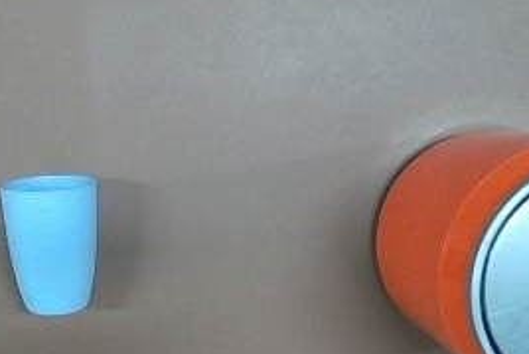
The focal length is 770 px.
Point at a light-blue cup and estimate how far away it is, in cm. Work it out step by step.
Pixel: (50, 210)
Edge pixels: (8, 246), (95, 246)
Apparent span = 95 - 8 = 87 px
True span: about 7.1 cm
Distance from the camera = focal length * true span / apparent span = 770 * 7.1 / 87 = 62.8 cm
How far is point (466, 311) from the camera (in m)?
0.47
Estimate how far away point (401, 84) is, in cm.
64.6
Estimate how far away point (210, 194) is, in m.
0.67
